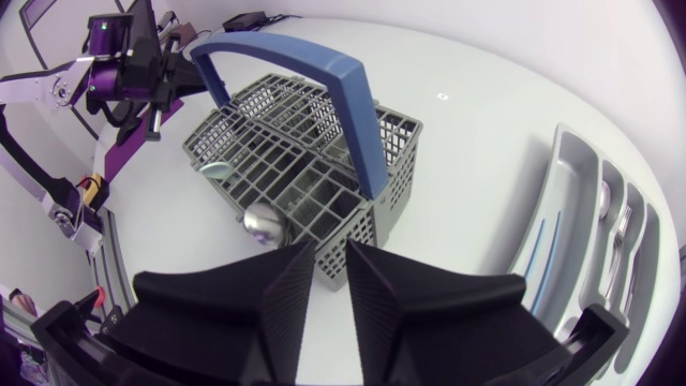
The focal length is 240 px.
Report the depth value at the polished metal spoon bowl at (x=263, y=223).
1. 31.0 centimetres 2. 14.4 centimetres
2.
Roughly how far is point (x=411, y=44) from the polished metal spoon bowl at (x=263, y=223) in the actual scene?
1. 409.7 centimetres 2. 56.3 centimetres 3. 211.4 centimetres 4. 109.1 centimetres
2.
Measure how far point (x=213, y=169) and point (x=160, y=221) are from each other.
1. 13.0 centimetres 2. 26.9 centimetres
2.
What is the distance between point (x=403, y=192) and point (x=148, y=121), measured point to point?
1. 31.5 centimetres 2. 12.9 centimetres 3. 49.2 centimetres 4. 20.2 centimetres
1.
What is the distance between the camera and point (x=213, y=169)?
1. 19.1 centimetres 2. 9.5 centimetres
1.
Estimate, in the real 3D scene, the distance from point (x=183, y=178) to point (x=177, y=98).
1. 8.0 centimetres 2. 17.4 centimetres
2.
